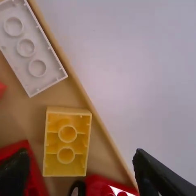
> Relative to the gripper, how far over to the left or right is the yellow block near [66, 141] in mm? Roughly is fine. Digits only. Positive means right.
-10
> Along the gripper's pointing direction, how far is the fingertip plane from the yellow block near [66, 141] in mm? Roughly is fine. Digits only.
16
